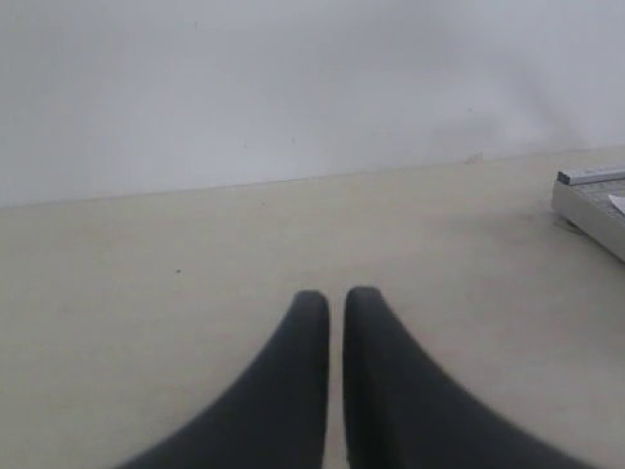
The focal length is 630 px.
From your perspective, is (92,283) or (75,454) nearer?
(75,454)

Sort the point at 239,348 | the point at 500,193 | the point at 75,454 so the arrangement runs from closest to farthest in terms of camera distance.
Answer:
the point at 75,454
the point at 239,348
the point at 500,193

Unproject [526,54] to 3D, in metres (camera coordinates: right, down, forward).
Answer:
(0.232, -0.195, 0.674)

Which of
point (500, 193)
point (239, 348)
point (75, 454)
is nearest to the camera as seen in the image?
point (75, 454)

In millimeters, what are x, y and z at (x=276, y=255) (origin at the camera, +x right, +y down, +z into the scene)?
(-30, 17, 541)

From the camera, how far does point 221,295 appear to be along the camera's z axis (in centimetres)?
49.0

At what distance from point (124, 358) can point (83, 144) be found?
0.883 ft

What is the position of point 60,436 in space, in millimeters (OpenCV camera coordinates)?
(-139, 111, 370)

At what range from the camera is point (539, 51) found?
0.675 metres

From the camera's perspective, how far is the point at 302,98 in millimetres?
641

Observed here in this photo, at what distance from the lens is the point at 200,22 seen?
58.2 centimetres

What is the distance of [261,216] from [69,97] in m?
0.207

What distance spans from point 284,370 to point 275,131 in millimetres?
573

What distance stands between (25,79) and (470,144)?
18.13 inches

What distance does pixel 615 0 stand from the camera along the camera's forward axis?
2.180 ft

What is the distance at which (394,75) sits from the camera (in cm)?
65.1

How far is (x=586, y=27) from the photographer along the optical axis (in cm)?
67.4

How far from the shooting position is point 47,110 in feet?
1.943

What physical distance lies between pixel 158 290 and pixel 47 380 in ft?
0.354

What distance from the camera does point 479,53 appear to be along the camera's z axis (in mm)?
660

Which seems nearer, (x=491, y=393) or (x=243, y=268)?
(x=491, y=393)

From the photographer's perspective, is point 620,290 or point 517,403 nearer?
point 517,403

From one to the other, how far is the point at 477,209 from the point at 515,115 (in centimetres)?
16.3
